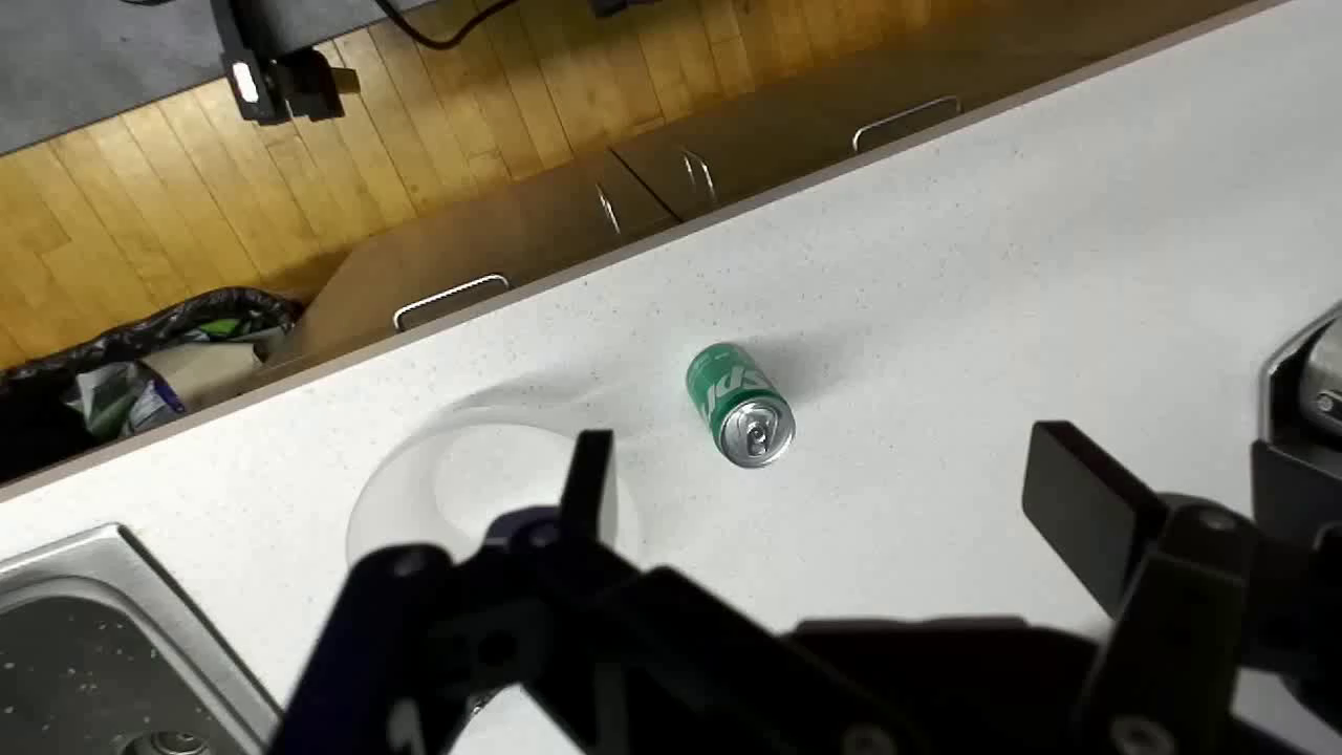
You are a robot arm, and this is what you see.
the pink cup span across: pink cup not visible
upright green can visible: yes
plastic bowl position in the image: (476, 478)
